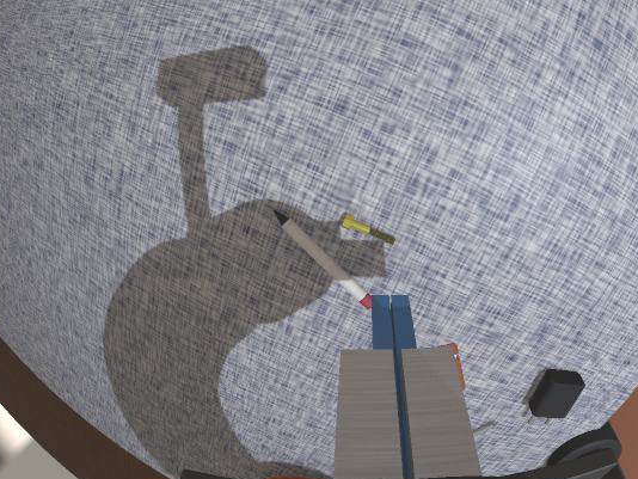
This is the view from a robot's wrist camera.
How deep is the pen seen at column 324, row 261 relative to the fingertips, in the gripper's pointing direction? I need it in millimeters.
Estimated 94 mm.
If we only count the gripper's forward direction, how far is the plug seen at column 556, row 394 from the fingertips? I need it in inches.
Looks like 1.3 in.
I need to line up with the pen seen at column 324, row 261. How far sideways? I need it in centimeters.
Maybe 4.0 cm left.
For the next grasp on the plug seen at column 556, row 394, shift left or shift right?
I'm going with right.
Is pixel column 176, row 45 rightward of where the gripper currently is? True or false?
false
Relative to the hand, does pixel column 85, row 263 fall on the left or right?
Left, judging by the image.
